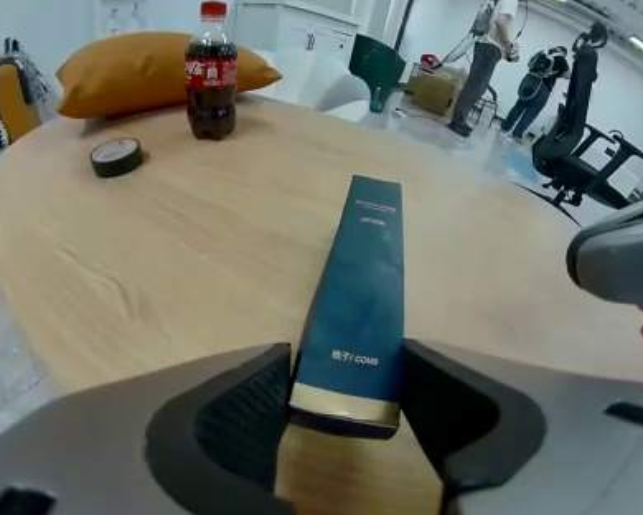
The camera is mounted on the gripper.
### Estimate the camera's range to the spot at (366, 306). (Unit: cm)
About 10.8 centimeters

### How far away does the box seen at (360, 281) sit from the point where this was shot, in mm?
About 114 millimeters

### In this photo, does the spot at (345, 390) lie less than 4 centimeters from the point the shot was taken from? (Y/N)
N

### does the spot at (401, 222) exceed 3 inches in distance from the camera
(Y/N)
Y

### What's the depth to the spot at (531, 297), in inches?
About 7.4 inches

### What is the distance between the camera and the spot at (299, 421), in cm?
About 8.8 centimeters

